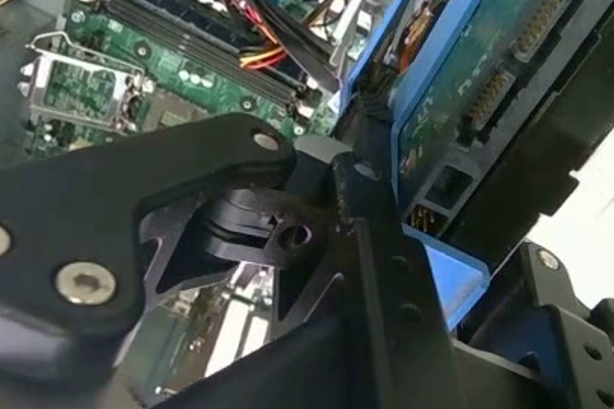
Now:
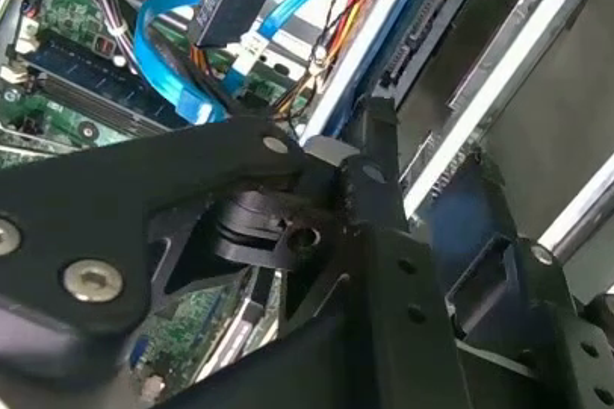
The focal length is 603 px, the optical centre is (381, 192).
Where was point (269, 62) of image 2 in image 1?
out of view
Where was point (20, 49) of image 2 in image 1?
out of view
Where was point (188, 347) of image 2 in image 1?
hidden
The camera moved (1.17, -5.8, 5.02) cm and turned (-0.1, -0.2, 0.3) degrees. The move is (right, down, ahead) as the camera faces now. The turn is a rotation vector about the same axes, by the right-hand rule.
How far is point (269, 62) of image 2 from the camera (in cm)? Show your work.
In image 1: out of view, so can't triangulate
Estimated depth ≈ 32.5 cm
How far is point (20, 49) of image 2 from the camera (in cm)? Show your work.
In image 1: out of view, so can't triangulate
Estimated depth ≈ 29.2 cm
